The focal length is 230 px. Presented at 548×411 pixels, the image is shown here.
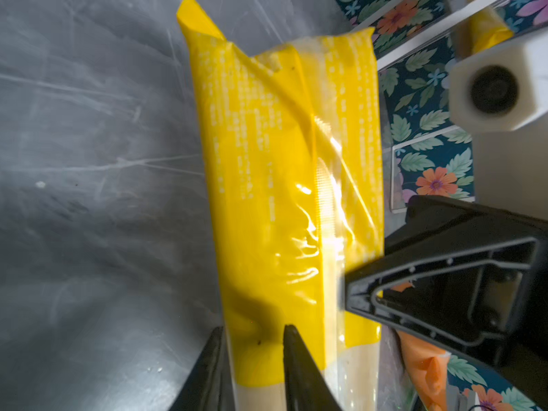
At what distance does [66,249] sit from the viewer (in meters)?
0.096

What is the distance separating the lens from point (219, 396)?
6.3 centimetres

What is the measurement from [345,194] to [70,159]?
0.130m

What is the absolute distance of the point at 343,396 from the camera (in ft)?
0.381

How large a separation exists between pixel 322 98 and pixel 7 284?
0.144 m

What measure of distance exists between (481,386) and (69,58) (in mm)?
893

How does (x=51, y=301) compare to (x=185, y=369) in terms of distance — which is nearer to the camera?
(x=51, y=301)

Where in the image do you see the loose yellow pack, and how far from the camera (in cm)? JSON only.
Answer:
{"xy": [261, 177], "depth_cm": 9.4}

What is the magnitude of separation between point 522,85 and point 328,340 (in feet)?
0.418

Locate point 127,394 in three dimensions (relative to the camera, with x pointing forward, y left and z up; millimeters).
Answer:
(105, 71, -86)

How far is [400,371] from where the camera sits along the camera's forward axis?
0.384 meters

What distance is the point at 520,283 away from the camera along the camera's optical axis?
10.6 cm

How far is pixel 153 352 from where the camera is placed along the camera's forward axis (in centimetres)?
11.7

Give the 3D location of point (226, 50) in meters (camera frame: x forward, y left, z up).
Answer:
(0.088, 0.019, 0.056)

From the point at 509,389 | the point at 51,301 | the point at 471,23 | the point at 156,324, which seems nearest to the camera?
the point at 51,301

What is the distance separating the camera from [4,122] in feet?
0.289

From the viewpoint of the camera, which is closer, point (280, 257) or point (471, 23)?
point (280, 257)

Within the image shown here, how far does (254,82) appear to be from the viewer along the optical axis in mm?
91
